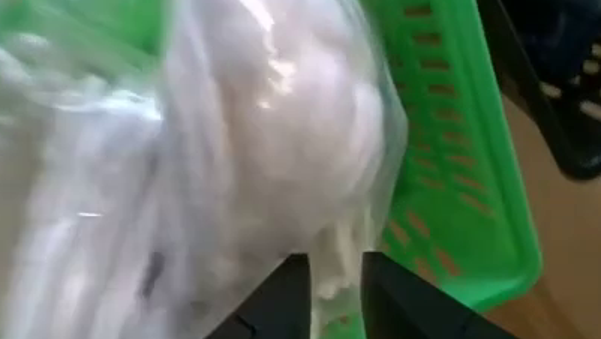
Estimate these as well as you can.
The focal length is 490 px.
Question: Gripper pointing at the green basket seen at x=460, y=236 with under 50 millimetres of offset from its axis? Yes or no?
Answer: yes

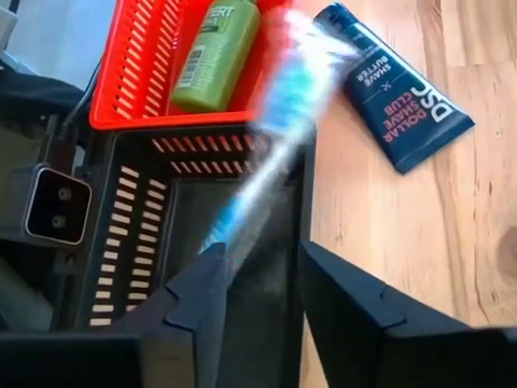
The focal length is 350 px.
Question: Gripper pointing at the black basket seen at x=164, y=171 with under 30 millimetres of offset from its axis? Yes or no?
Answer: no

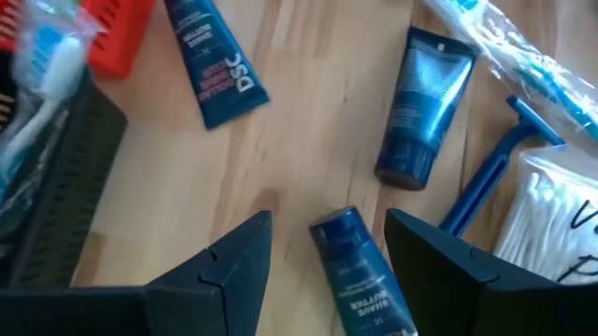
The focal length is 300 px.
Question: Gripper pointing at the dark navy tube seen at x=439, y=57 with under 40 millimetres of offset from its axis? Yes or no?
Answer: no

